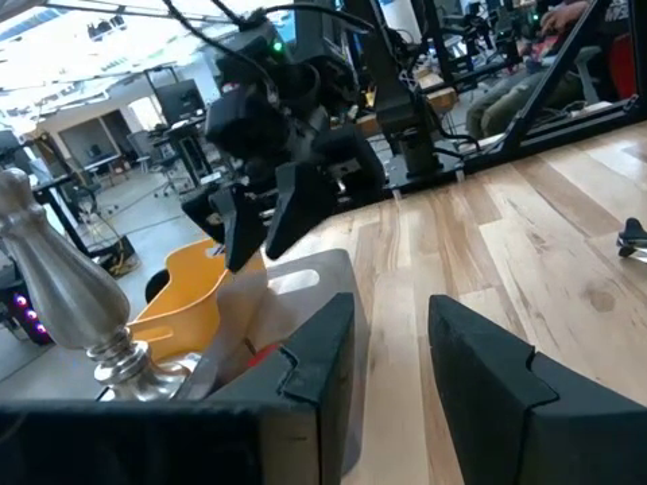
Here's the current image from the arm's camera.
Prompt: please estimate depth for point (51, 136)
Response: 4327 millimetres

Prompt: What depth does the camera see point (615, 302) at?
Response: 327 millimetres

Prompt: Which is further off, point (113, 332) or point (365, 43)?
Response: point (365, 43)

